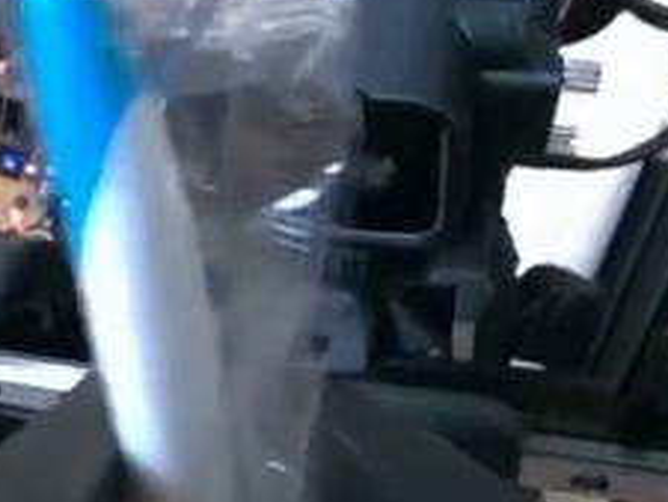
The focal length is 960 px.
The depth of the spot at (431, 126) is 0.160 m.
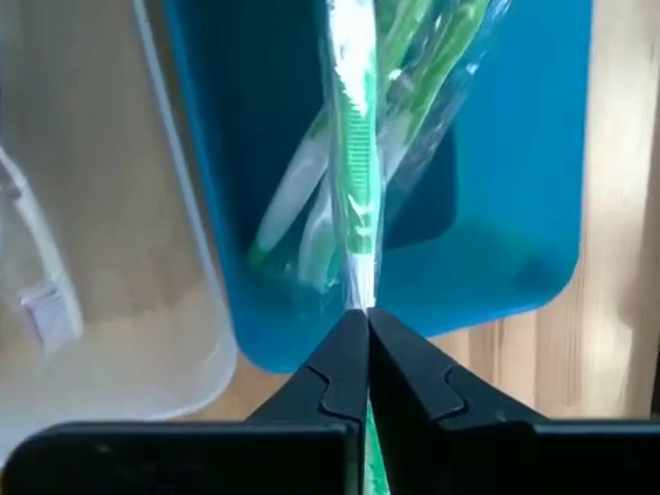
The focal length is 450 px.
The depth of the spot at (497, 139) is 0.185 m.
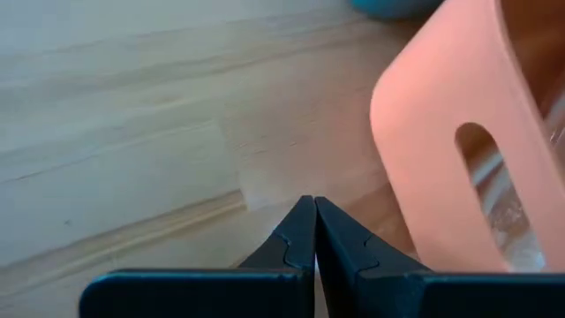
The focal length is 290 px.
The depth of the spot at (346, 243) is 0.068 m.
